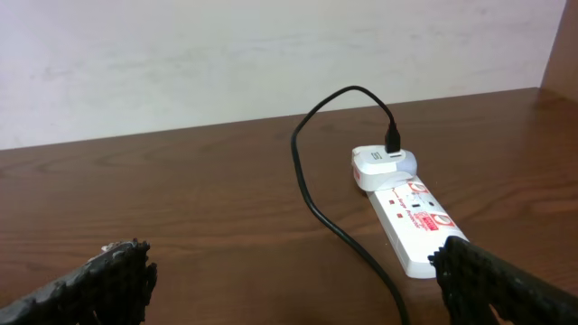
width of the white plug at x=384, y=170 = 5 centimetres.
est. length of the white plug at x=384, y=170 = 7 centimetres.
